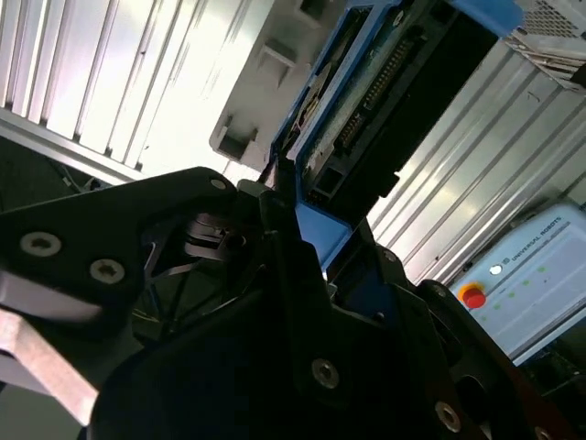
Range to the surface at (518, 49)?
Looks like 0.386 m.
Is the surface at (50, 70) farther from the camera than the surface at (60, 191), or is it the other way around?
The surface at (60, 191) is more distant.
So how far away from us is the surface at (77, 241) in this picture?
Roughly 0.069 m from the viewpoint.
